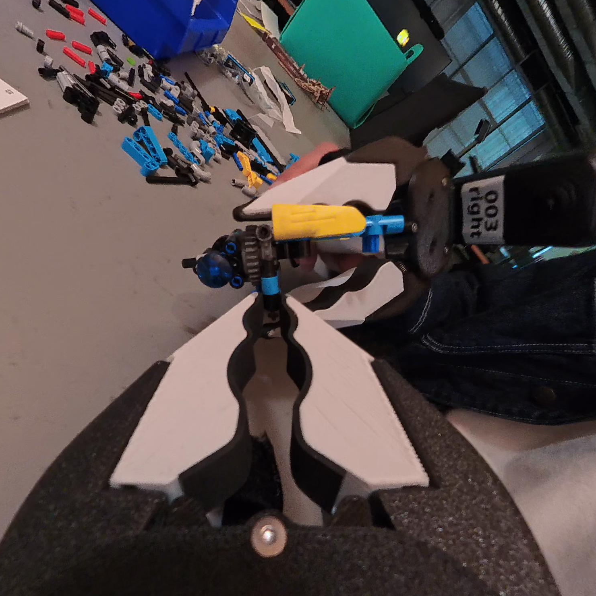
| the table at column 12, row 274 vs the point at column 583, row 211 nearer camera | The table at column 12, row 274. |
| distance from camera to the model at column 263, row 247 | 137 mm. |
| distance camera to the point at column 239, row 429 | 70 mm. |
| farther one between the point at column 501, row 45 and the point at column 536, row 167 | The point at column 501, row 45. |
